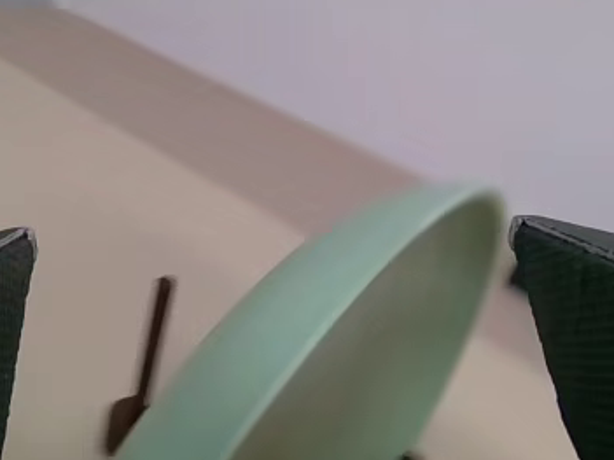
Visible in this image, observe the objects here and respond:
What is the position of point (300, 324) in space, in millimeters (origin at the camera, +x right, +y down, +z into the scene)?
(-1, 12, 93)

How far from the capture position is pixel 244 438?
81 millimetres

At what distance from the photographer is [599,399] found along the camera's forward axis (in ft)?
0.283

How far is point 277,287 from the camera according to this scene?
105mm

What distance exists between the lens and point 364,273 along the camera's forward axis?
0.103m

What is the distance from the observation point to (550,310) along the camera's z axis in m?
0.097

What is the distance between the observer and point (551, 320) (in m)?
0.097

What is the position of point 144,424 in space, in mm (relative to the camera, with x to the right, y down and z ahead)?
(-20, 24, 85)

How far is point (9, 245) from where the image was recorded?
0.088 metres

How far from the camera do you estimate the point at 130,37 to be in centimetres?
81.7

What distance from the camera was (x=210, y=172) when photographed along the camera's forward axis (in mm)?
565

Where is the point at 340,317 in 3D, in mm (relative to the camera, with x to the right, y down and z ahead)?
(4, 11, 93)
